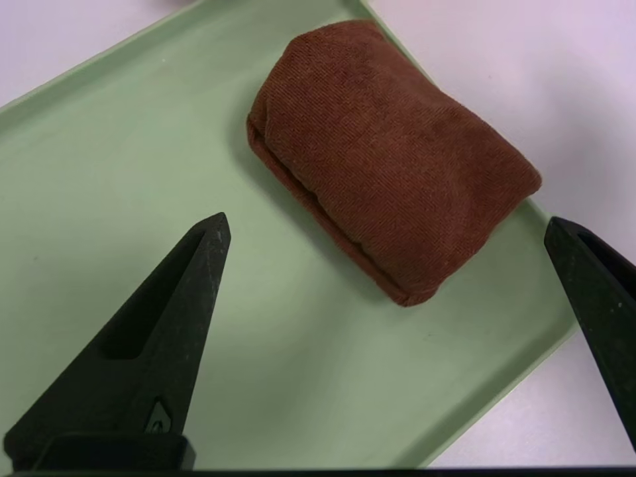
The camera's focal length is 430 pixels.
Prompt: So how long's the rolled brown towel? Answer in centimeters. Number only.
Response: 12.0

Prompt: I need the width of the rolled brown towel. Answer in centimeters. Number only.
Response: 8.4

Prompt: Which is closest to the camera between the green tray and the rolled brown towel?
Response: rolled brown towel

